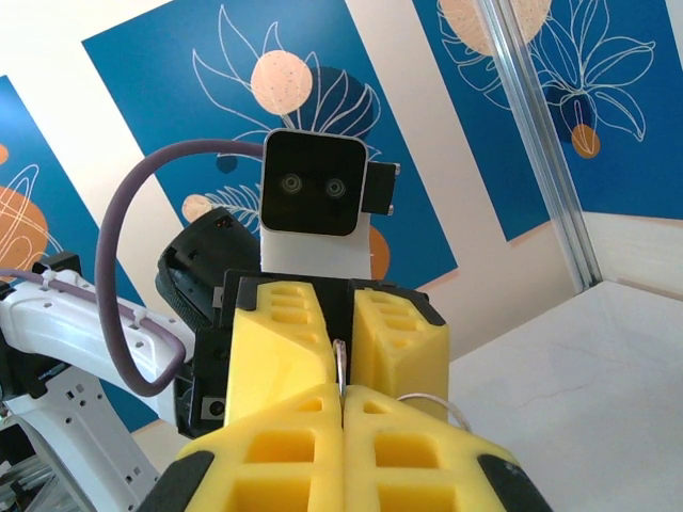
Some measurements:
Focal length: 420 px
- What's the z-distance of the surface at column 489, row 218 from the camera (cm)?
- approximately 79.2 centimeters
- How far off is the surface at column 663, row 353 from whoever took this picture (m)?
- approximately 0.551 meters
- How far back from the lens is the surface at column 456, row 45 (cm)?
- approximately 73.0 centimeters
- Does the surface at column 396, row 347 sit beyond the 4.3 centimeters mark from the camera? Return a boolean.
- true
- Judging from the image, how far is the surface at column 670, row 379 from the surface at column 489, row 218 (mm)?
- approximately 381 millimeters
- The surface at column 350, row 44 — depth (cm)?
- approximately 70.5 centimeters
